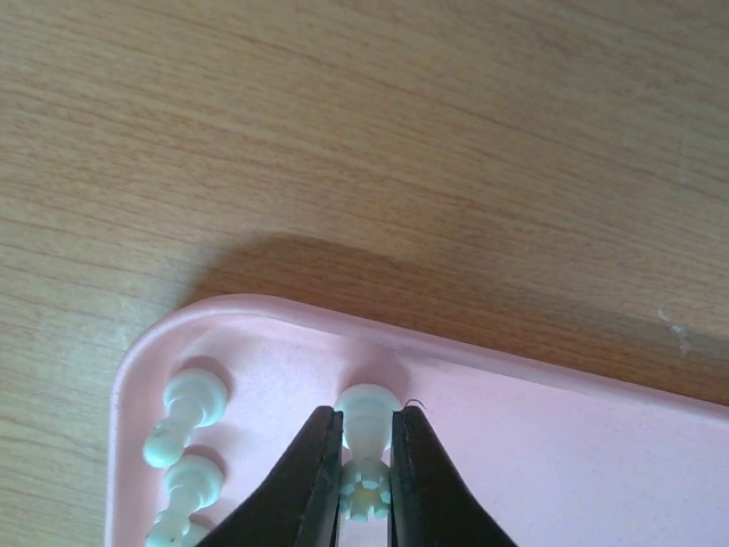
Question: Depth to the surface at x=672, y=313, please. Report lengths in mm. Format: JSON
Answer: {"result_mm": 103}

Question: Find the depth of the surface at x=636, y=221. Report lengths in mm. Format: JSON
Answer: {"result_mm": 96}

Question: The surface at x=625, y=201 — depth in mm? Format: JSON
Answer: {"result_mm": 95}

Question: What depth does the camera see the surface at x=677, y=429 at in mm? Format: JSON
Answer: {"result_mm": 111}

Question: Quick one: the surface at x=514, y=138 or the surface at x=377, y=527, which is farther out from the camera? Format: JSON
Answer: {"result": "surface at x=377, y=527"}

Question: Is the camera more than 230 mm away from the surface at x=368, y=230? Format: JSON
Answer: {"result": false}

Question: How much is the distance from the surface at x=672, y=313 to the surface at x=636, y=221 in mm? Format: JSON
Answer: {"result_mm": 25}

